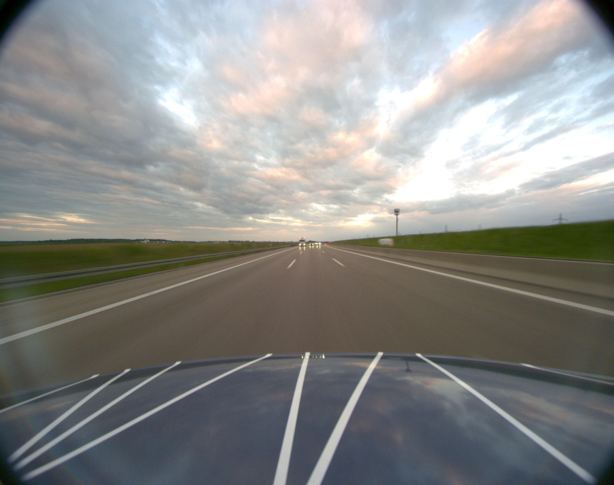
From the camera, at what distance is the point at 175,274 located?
41.7 feet

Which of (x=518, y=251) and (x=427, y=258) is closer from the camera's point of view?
(x=427, y=258)

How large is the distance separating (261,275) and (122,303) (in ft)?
19.0

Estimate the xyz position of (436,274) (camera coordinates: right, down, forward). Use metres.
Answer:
(6.10, 1.39, 10.26)

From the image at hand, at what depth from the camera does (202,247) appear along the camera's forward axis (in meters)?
24.4

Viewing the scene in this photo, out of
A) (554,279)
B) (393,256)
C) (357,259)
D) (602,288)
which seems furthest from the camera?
(357,259)

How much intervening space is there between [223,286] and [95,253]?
9.67m

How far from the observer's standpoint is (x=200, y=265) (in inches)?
667

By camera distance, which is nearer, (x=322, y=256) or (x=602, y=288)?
(x=602, y=288)

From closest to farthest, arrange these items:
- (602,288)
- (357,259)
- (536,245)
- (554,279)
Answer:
(602,288), (554,279), (357,259), (536,245)

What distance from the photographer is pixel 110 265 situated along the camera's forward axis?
40.8ft

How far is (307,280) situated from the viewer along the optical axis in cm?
938

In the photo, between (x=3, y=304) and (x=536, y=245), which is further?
(x=536, y=245)

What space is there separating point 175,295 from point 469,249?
4497 centimetres

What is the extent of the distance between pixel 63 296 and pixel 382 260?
1794cm

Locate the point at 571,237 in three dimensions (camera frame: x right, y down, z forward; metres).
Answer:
(31.26, -0.89, 25.57)

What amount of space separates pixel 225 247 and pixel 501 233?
147ft

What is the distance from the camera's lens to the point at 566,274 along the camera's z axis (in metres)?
5.91

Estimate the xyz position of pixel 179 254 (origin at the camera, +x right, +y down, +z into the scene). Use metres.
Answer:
(-11.40, 0.84, 19.05)

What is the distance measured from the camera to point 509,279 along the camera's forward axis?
750 centimetres

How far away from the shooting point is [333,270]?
41.4ft

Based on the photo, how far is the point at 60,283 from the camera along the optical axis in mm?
7435

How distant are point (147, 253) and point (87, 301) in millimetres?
10574
